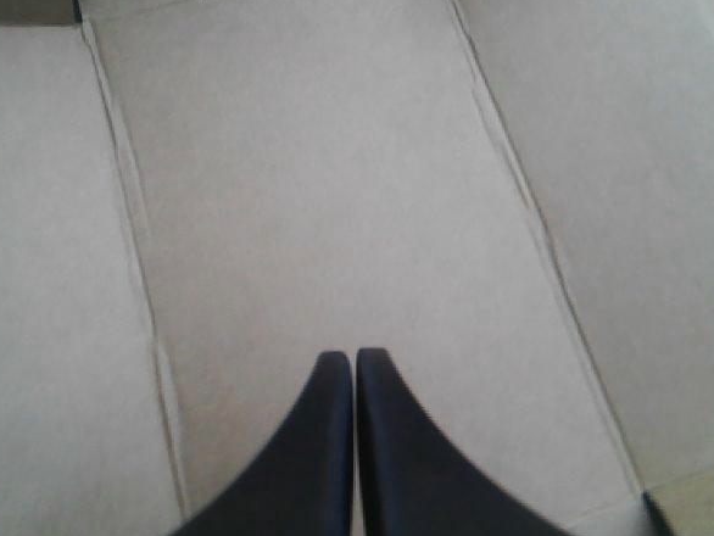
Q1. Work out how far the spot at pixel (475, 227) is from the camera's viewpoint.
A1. about 27cm

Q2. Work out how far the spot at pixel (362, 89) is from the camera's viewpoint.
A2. about 29cm

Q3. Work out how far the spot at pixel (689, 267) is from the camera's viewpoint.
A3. about 27cm

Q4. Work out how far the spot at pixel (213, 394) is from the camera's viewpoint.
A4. about 26cm

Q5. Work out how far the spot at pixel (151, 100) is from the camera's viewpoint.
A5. about 29cm

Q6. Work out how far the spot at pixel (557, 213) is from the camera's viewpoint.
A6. about 27cm

